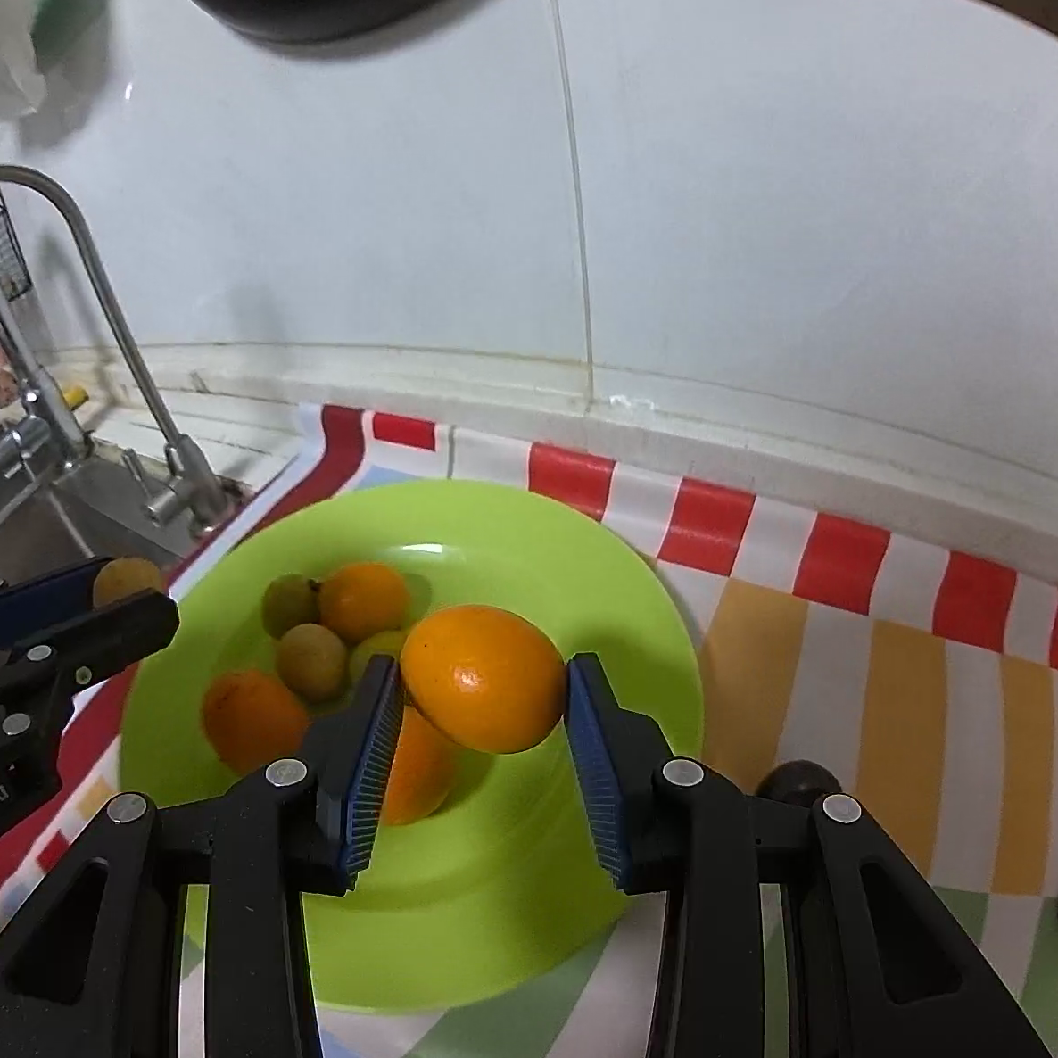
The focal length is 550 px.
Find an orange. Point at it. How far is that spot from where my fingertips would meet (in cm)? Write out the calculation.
Where the fingertips would meet: pixel (487, 672), depth ≈ 12.9 cm
Orange: pixel (486, 678), depth ≈ 10.7 cm
Forward = object depth - fingertip depth = 10.7 - 12.9 = -2.2 cm
Right of the fingertips ≈ 0.0 cm
Down from the fingertips ≈ -0.5 cm
Total distance = √(forward² + right² + down²) = √((-2.2)² + 0.0² + (-0.5)²) = 2.3 cm
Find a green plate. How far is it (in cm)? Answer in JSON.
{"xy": [482, 896], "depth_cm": 13.1}
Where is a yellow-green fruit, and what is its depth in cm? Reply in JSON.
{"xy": [308, 654], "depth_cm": 18.5}
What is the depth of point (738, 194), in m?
0.16
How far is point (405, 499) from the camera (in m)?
0.25
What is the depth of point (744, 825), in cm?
6.2
